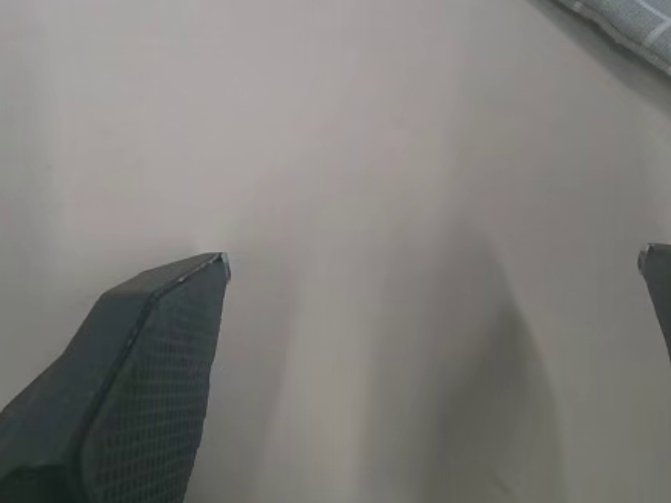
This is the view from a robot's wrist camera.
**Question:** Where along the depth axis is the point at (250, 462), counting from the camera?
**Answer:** 9.8 cm or so.

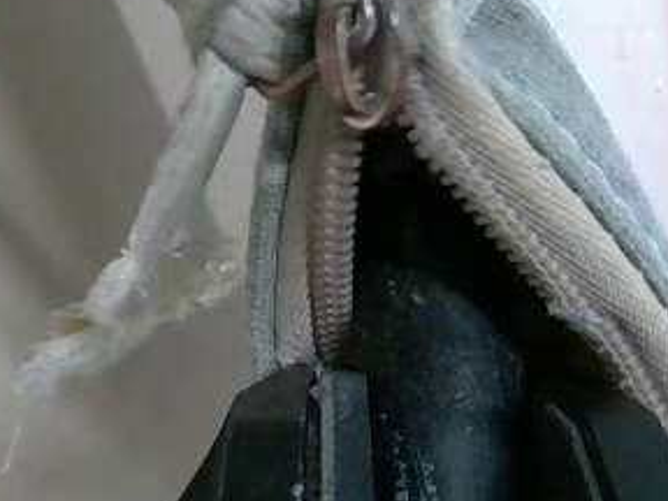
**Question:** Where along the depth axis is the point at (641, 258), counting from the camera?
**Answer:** 8.6 cm or so.

